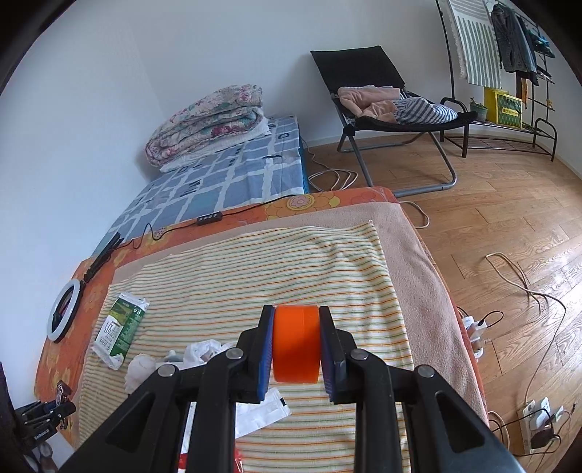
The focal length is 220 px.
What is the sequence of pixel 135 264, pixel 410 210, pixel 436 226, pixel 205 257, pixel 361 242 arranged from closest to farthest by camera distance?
pixel 361 242, pixel 205 257, pixel 135 264, pixel 436 226, pixel 410 210

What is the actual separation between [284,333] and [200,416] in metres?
0.060

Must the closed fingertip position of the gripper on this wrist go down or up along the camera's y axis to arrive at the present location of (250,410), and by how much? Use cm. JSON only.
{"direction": "down", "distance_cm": 12.5}

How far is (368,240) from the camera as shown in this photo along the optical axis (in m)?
0.340

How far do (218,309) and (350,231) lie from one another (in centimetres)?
24.3

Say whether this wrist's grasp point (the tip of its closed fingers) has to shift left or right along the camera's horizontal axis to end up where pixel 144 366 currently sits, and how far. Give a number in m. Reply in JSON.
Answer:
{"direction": "left", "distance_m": 0.205}

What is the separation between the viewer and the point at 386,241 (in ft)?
1.102

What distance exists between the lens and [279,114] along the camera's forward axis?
4.712ft

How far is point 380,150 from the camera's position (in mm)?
1334

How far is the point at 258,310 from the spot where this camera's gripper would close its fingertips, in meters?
0.176

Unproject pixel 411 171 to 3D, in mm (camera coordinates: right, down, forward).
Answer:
(662, -453, 1065)

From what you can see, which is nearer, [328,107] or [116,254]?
[116,254]

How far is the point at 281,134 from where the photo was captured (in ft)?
3.374

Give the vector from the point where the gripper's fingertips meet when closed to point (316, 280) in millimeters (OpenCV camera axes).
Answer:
(32, 1, 177)

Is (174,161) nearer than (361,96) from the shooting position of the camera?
No

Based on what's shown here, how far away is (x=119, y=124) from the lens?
2.936 feet

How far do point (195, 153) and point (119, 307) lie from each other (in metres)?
1.053

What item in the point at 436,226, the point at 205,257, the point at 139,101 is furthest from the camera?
the point at 139,101

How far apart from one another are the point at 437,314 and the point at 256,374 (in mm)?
256

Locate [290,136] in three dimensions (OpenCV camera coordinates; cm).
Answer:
(-0.8, -55.6, 96.5)

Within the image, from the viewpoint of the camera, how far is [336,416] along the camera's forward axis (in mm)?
181

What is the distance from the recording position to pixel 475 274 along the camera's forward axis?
0.557 metres

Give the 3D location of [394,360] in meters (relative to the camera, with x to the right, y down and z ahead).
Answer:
(0.114, 0.120, 0.211)

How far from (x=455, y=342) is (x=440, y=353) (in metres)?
0.026

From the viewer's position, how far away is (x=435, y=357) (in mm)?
198

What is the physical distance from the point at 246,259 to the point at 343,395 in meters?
0.313

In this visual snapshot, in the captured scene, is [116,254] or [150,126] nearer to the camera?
[116,254]
